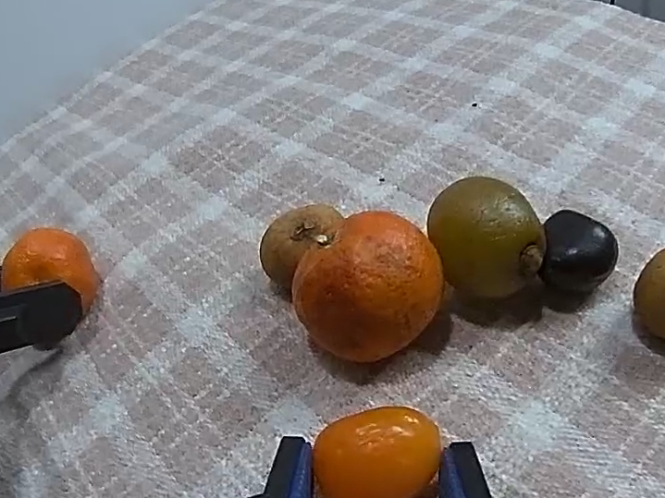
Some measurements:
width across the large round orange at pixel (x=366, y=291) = 4 centimeters
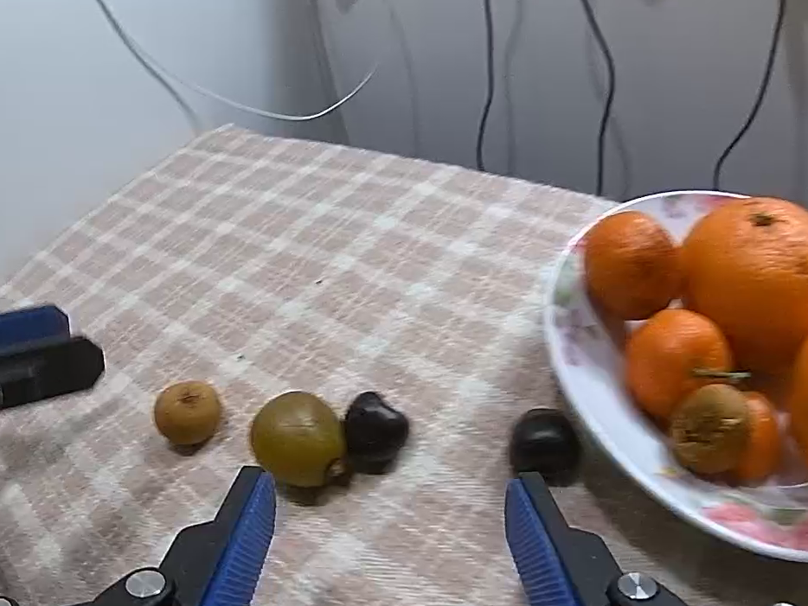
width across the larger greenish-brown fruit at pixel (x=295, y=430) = 3 centimeters
